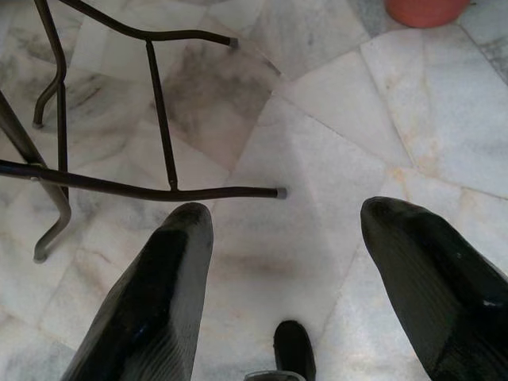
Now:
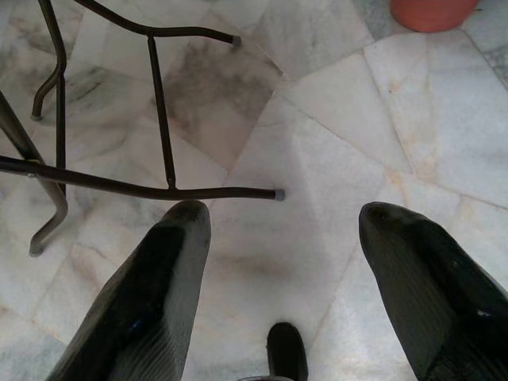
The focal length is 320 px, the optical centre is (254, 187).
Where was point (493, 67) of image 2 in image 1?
[490, 60]
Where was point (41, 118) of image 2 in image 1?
[42, 126]
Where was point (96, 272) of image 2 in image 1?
[101, 277]
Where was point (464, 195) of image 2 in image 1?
[466, 188]
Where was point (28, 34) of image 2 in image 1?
[28, 44]
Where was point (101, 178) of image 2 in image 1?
[103, 181]
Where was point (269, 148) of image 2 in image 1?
[269, 147]
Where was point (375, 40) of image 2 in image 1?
[371, 37]
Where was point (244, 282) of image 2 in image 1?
[248, 281]
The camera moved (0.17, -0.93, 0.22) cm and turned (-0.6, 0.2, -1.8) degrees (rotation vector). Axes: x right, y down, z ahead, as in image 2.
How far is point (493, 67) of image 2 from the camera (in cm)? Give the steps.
Match in image 1: (490, 60)
Lens distortion: small
With the camera's turn undone = (490, 60) rotated by (0.6, -0.2, 1.8) degrees = (493, 64)
Parallax in y = 64 - 67 = -3 px, too small to triangulate
Estimated depth ~ 73.8 cm
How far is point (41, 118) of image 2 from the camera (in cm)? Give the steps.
Match in image 1: (42, 126)
Lens distortion: small
With the camera's turn undone = (42, 126) rotated by (0.6, -0.2, 1.8) degrees = (42, 116)
Parallax in y = 116 - 118 = -2 px, too small to triangulate
Estimated depth ~ 95.0 cm
